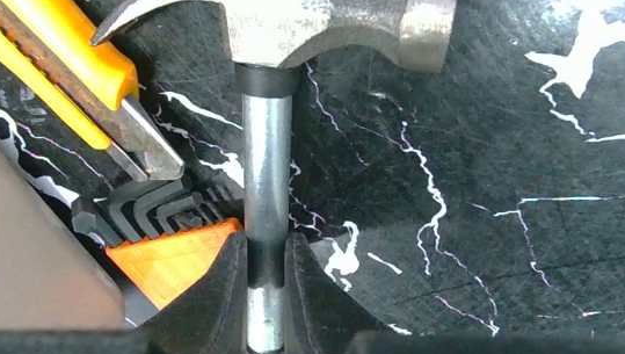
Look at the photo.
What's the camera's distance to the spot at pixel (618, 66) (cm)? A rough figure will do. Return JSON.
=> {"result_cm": 11}
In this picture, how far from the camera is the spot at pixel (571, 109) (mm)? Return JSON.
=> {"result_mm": 115}
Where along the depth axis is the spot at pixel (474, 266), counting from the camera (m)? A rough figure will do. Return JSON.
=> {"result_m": 0.14}
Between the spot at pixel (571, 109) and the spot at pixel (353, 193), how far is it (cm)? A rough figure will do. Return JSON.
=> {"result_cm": 6}
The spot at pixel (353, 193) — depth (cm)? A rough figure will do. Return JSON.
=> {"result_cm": 14}
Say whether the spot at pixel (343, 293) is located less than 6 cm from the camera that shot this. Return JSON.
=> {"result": false}
